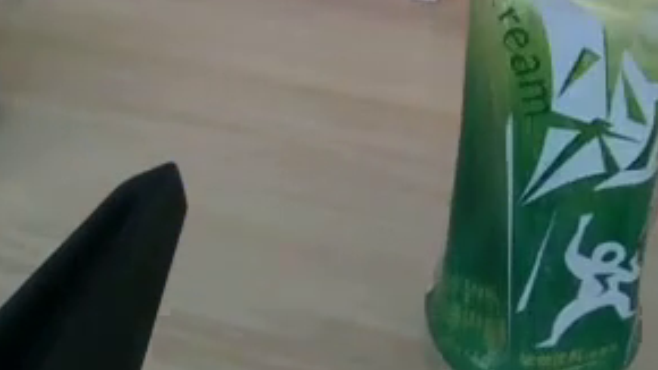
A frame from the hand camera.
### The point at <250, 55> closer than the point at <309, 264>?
No.

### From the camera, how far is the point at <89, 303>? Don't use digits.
Four inches.

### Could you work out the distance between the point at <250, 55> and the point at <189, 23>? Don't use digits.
Two inches.

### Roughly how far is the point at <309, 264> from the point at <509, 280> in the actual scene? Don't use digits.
Five inches.

